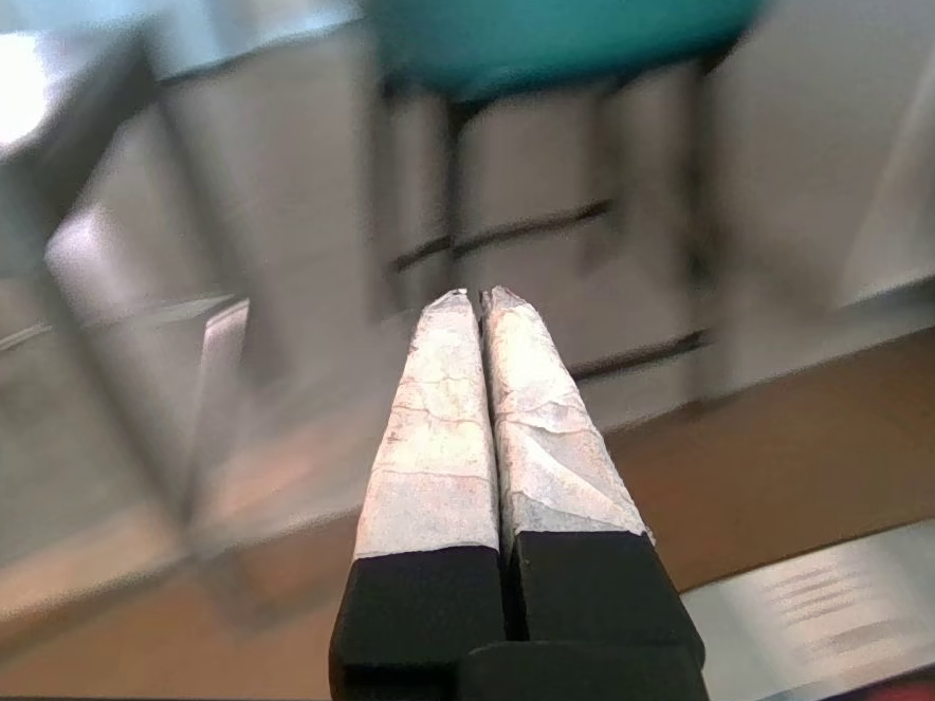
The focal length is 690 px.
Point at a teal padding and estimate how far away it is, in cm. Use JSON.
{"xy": [496, 29], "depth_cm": 54.5}
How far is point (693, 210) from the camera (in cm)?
81.4
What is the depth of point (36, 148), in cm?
52.5
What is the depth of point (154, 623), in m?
0.851
